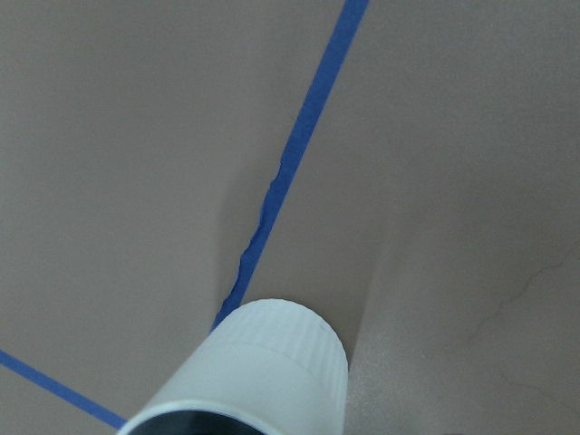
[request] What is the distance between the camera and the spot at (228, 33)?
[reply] 20.4 centimetres.
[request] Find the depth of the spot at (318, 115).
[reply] 20.3 centimetres.
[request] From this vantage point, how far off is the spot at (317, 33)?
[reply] 19.6 centimetres.
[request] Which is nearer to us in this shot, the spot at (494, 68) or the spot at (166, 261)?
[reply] The spot at (494, 68).
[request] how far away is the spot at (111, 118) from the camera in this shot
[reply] 22.5 centimetres.
